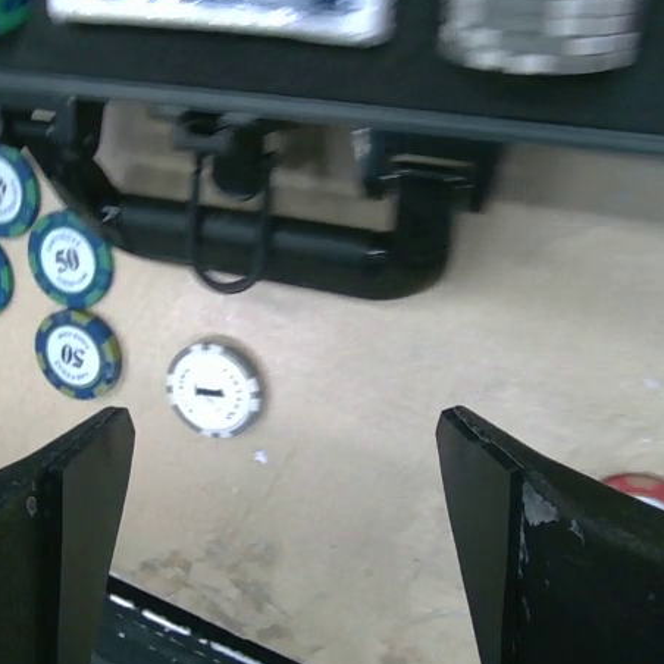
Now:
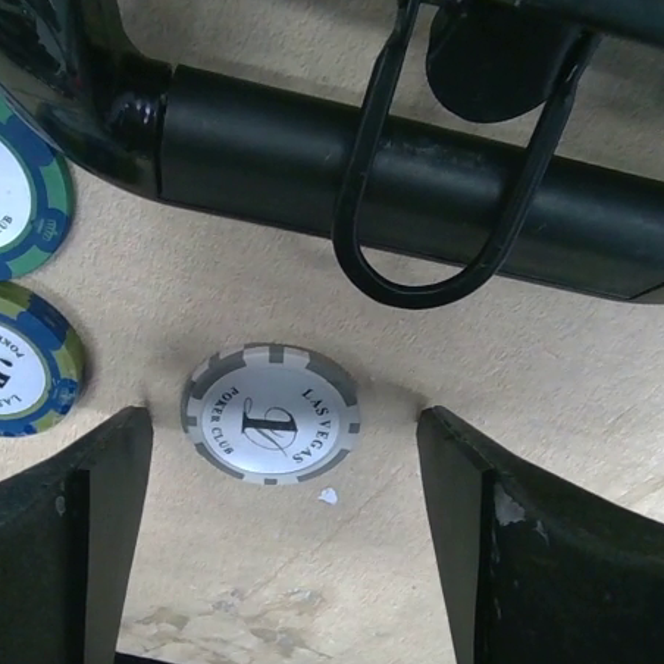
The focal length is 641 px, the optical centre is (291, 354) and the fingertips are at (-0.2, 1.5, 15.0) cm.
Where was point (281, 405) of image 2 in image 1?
[214, 379]
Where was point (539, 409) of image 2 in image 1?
[374, 389]
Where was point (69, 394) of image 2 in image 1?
[110, 371]
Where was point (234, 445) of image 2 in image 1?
[192, 407]
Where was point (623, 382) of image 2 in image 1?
[420, 368]
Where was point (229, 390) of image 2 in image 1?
[186, 368]
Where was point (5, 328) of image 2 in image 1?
[81, 331]
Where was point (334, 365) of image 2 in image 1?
[239, 354]
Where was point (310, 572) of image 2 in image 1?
[261, 525]
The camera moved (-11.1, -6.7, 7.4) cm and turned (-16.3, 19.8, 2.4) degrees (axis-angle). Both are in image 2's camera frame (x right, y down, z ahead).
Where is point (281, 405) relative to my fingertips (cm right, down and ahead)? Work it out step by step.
In image 1: (214, 379)
Lens distortion: small
Corrected for the turn = (214, 379) rotated by (16.3, -19.8, -2.4) degrees = (-42, 193)
Disparity in x = -42 - 281 = -323 px
Pixels from centre = -42 - 291 = -333 px
Depth = (focal length × move right - pixels from centre × move ahead) / disparity = (641 × (-11.1) - (-333) × 7.4) / (-323) = (-7115.1 - (-2464.2)) / (-323) = -4650.9 / (-323) = 14.4 cm
Right of the camera = (x - centre x) × depth / focal length = (281 - 291) × 14.4 / 641 = -0.2 cm
Down from the camera = (y - centre y) × depth / focal length = (405 - 354) × 14.4 / 641 = 1.1 cm
From the fingertips = (right, down, depth) - fingertips = (-0.2, 1.1, 14.4) - (-0.2, 1.5, 15.0) = (0.0, -0.4, -0.6) cm
Would closing now pinch that exact spot? yes
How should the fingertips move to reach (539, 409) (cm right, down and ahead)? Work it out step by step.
In image 1: (374, 389)
Lens distortion: small
Corrected for the turn = (374, 389) rotated by (16.3, -19.8, -2.4) degrees = (145, 202)
Disparity in x = 145 - 539 = -394 px
Pixels from centre = 145 - 291 = -146 px
Depth = (focal length × move right - pixels from centre × move ahead) / disparity = (641 × (-11.1) - (-146) × 7.4) / (-394) = (-7115.1 - (-1080.4)) / (-394) = -6034.7 / (-394) = 15.3 cm
Right of the camera = (x - centre x) × depth / focal length = (539 - 291) × 15.3 / 641 = 5.9 cm
Down from the camera = (y - centre y) × depth / focal length = (409 - 354) × 15.3 / 641 = 1.3 cm
From the fingertips = (right, down, depth) - fingertips = (5.9, 1.3, 15.3) - (-0.2, 1.5, 15.0) = (6.1, -0.2, 0.3) cm
Would closing now pinch that exact spot? no
